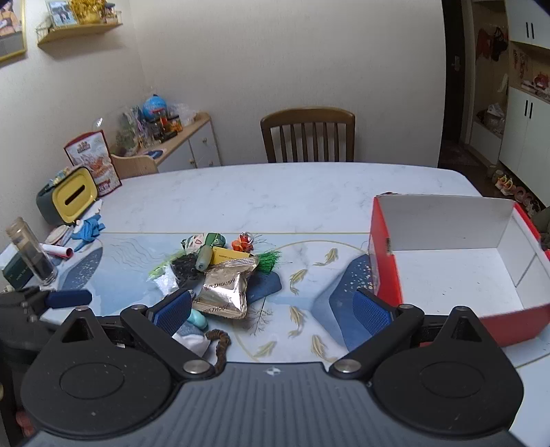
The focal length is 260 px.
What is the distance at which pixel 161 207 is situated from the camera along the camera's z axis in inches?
25.16

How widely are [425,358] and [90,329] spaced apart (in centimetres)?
10.0

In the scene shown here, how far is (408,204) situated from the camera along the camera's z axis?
1.149 feet

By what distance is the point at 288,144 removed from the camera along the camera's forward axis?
126.1 cm

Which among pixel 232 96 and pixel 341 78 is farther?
pixel 232 96

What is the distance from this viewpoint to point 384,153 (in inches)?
51.03

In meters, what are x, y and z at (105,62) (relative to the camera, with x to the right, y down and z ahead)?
(-0.796, -0.797, 0.829)

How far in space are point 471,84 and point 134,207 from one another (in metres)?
3.299

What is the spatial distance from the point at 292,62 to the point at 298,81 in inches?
4.29

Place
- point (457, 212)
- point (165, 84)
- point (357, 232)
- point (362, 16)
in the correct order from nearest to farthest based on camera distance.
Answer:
point (457, 212) → point (357, 232) → point (362, 16) → point (165, 84)

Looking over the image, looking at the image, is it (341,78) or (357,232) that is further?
(341,78)

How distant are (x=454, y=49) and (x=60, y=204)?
3.500 m

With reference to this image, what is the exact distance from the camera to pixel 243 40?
3.308 feet

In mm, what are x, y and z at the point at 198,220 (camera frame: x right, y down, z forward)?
(-166, -21, 561)

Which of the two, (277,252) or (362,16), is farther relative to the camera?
(362,16)

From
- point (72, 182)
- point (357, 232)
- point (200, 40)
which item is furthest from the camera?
point (200, 40)

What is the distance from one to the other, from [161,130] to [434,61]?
1.421 metres

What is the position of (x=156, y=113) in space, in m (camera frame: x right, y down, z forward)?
(-0.596, -0.597, 1.135)

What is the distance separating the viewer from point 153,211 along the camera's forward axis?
24.76 inches

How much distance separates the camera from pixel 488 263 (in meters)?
0.338

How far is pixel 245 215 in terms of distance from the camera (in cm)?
55.1

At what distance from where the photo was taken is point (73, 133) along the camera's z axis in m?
0.735

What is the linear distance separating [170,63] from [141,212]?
3.248 ft
